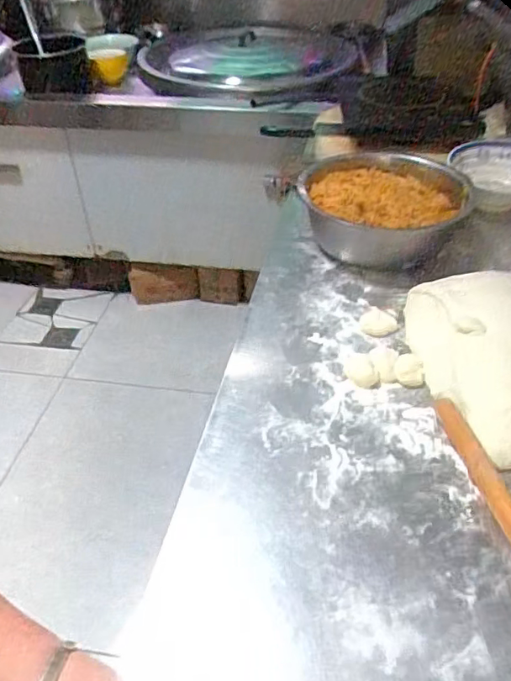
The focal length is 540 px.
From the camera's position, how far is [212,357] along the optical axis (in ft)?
6.378

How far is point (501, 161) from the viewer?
43.08 inches

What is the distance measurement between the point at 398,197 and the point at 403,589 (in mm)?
662

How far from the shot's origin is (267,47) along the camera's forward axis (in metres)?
1.897

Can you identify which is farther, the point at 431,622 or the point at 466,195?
the point at 466,195

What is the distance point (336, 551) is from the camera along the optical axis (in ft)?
1.782

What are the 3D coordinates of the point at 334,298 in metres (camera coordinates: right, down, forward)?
(0.127, -0.067, 0.865)

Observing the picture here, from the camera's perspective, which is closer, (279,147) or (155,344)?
(279,147)

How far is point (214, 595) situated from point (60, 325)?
1.761 meters

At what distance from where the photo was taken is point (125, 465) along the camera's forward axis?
1.604 m

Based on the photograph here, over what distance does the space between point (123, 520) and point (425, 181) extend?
43.58 inches

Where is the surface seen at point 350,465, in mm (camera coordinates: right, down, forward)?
(109, 142, 616)

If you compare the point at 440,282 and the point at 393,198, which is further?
the point at 393,198

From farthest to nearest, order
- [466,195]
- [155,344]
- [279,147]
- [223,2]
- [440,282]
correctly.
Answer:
[223,2]
[155,344]
[279,147]
[466,195]
[440,282]

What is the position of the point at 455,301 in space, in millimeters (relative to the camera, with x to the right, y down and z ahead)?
(275, -54, 742)

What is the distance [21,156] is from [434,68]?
135.4 cm

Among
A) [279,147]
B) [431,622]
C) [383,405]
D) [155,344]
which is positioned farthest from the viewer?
[155,344]

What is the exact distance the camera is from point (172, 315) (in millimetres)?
2125

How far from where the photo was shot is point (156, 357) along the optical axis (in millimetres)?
1956

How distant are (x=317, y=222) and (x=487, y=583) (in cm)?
68.2

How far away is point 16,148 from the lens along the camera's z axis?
1840 mm

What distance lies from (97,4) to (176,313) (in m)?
1.400

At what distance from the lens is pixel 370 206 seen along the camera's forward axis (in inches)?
35.82
